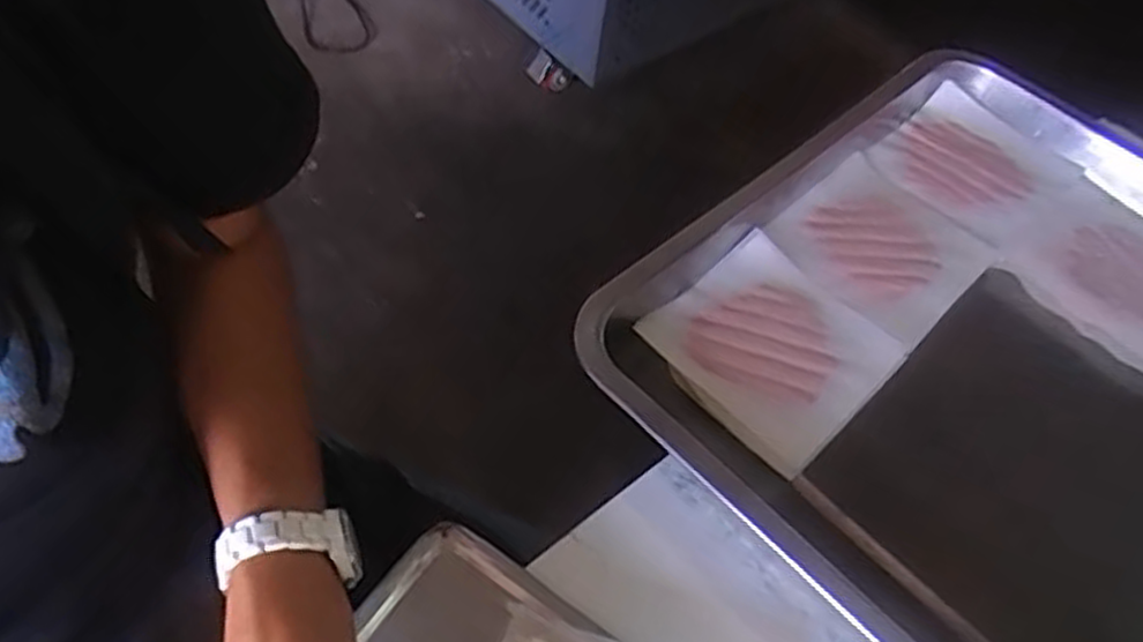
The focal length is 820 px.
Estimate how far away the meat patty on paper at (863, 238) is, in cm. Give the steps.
Edge pixels: (802, 194), (953, 303)
Real span ≈ 11.2 cm
Span in the image = √((953 − 802)² + (303 − 194)²) = 186 px
Distance from the camera = focal length × real span ÷ span in the image = 820 × 11.2 ÷ 186 = 49.4 cm
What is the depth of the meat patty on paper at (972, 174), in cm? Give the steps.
Edge pixels: (867, 151), (1079, 174)
Real span ≈ 14.1 cm
Span in the image = √((1079 − 867)² + (174 − 151)²) = 213 px
Distance from the camera = focal length × real span ÷ span in the image = 820 × 14.1 ÷ 213 = 54.3 cm
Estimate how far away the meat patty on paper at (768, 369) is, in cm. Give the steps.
Edge pixels: (697, 280), (849, 419)
Real span ≈ 11.3 cm
Span in the image = √((849 − 697)² + (419 − 280)²) = 206 px
Distance from the camera = focal length × real span ÷ span in the image = 820 × 11.3 ÷ 206 = 45.0 cm
